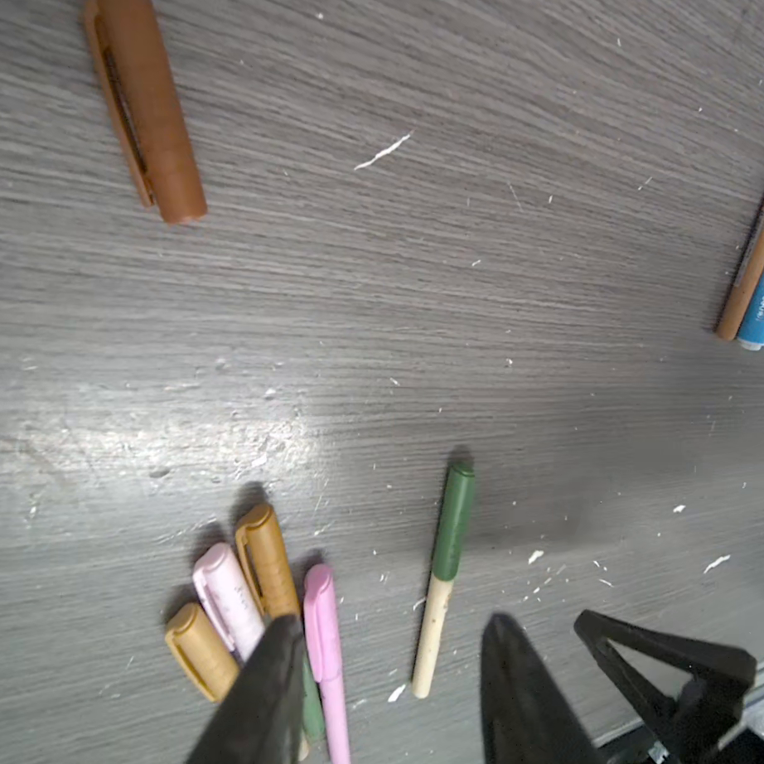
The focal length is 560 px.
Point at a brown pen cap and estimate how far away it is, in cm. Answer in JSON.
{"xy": [122, 19], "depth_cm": 13.6}
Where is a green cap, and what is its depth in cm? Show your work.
Pixel: (459, 478)
Opposite edges: (444, 580), (464, 462)
Size in the image = sqrt((464 - 444)^2 + (580 - 462)^2) = 120 px
Actual size ≈ 5.9 cm
Distance from the camera = focal length * actual size / size in the image = 560 * 5.9 / 120 = 27.5 cm
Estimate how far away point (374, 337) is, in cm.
21.9
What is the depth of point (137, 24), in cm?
13.7
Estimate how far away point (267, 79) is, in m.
0.17
